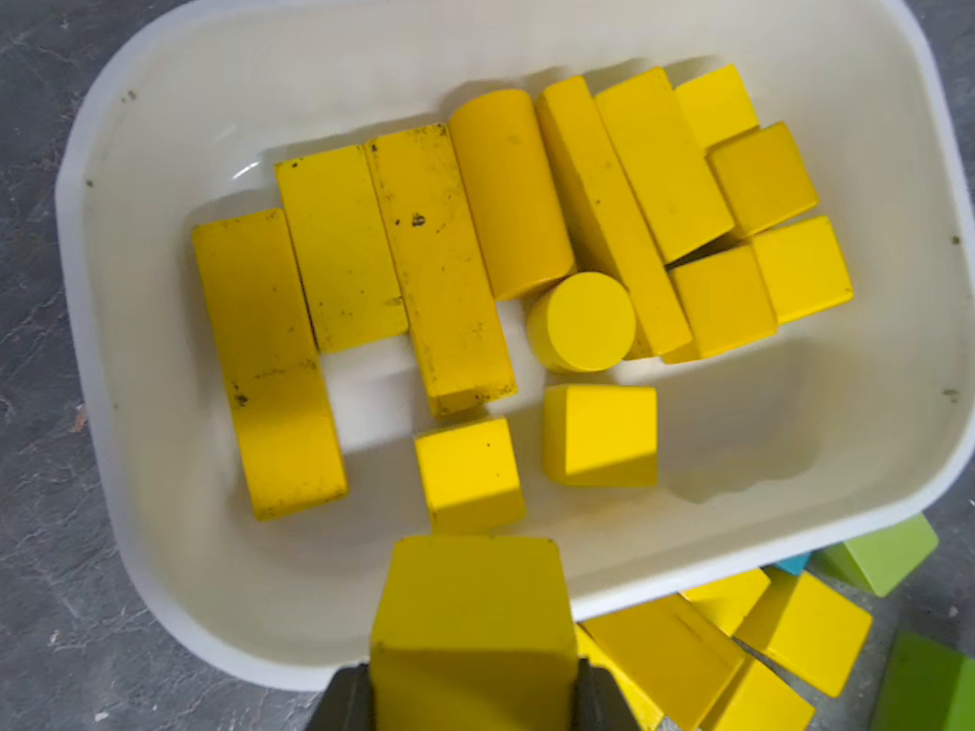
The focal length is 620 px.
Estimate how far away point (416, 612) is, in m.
0.090
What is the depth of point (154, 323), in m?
0.174
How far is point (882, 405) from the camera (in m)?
0.200
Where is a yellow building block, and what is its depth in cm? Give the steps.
Location: (492, 128)
Edge pixels: (485, 95), (538, 290)
Apparent size = √((538 - 485)² + (290 - 95)²) = 202 px
Real size ≈ 6.1 cm
Distance from the camera = focal length × real size / apparent size = 620 × 6.1 / 202 = 18.7 cm
